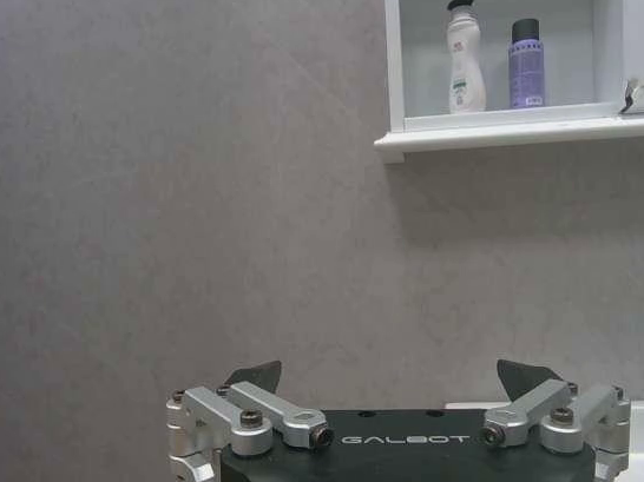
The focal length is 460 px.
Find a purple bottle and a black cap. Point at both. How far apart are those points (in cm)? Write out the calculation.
Purple bottle: pixel (525, 51), depth ≈ 58.7 cm
Black cap: pixel (525, 27), depth ≈ 58.9 cm
Offset across the image ≈ 3.1 cm
Depth offset = 58.9 - 58.7 = 0.2 cm
Distance = sqrt(offset across the image^2 + depth offset^2) = sqrt(3.1^2 + 0.2^2) = 3.1 cm
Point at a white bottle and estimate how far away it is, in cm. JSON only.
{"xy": [467, 86], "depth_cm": 57.8}
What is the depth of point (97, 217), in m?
0.75
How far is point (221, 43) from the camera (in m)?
0.70
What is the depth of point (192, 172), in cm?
72.4
